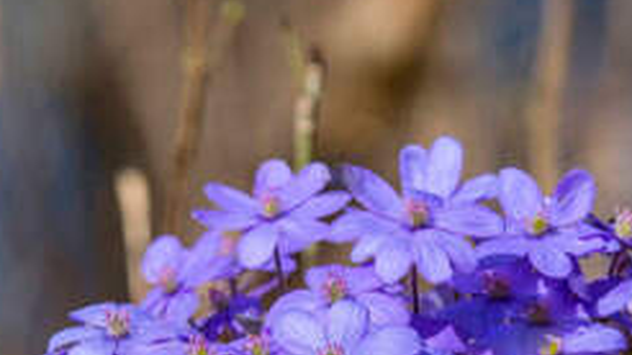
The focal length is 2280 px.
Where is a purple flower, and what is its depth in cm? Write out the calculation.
Location: (417, 214)
Endpoints: (335, 240), (494, 191)
Size in the image = sqrt((494 - 335)^2 + (240 - 191)^2) = 166 px
Real size ≈ 2.8 cm
Distance = focal length * real size / size in the image = 2280 * 2.8 / 166 = 38.5 cm
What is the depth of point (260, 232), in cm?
39.8
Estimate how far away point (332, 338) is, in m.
0.37
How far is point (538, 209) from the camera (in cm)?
38.9
